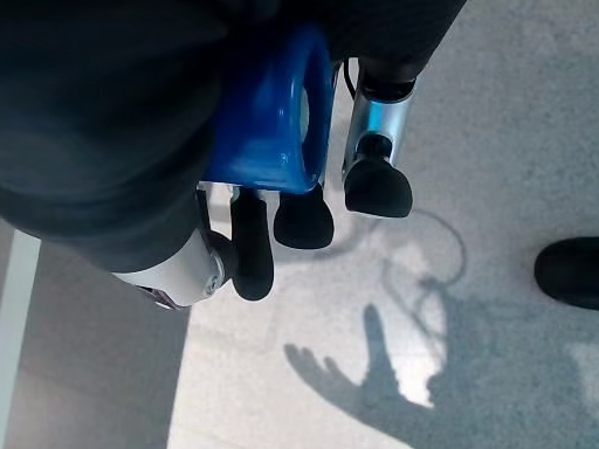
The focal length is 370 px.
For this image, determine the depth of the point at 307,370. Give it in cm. 46.6cm
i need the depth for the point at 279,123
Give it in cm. 7.8cm
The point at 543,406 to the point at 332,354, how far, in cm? 22.3cm
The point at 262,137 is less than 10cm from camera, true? Yes
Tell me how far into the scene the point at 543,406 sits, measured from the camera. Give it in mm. 408mm
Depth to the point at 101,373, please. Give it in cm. 53.4cm
